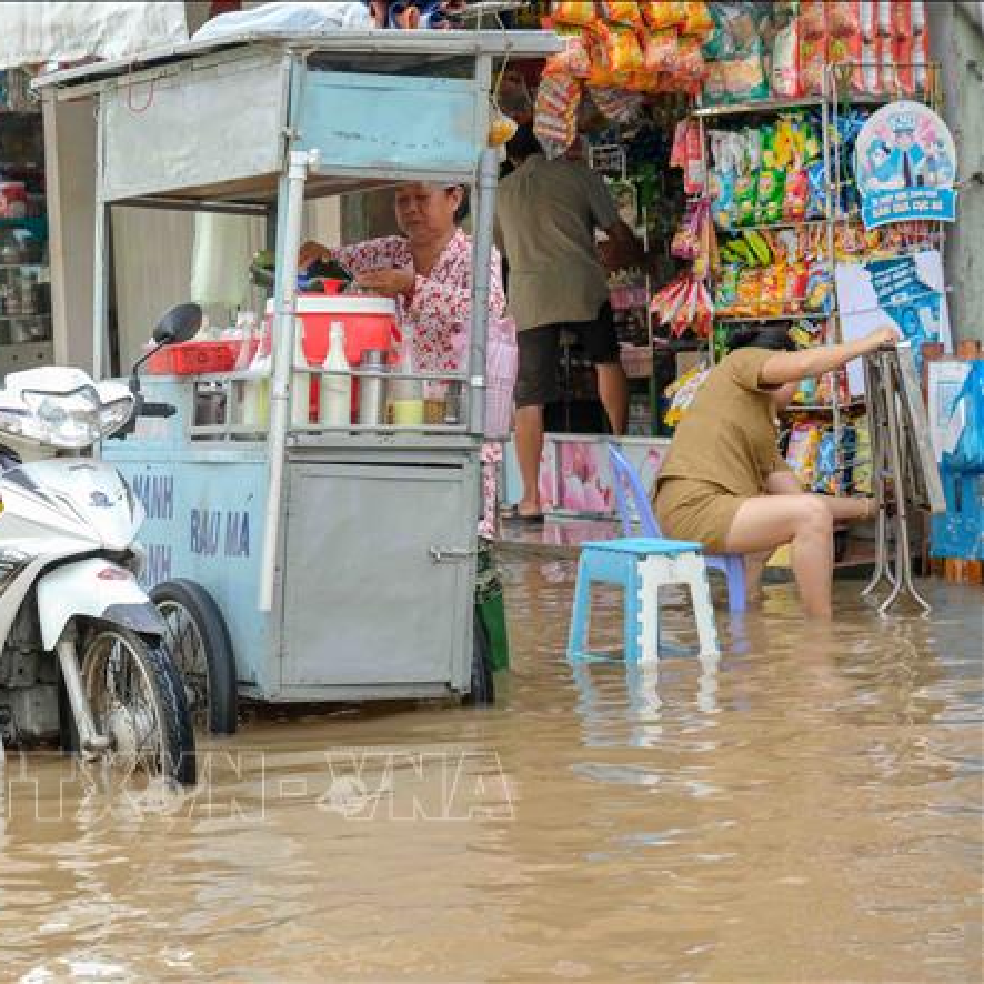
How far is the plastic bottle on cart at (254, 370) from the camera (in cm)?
1204.7
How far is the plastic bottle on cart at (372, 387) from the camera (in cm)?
1194.3
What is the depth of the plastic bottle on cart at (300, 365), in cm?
1179.7
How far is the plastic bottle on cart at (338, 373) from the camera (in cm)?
1183.9
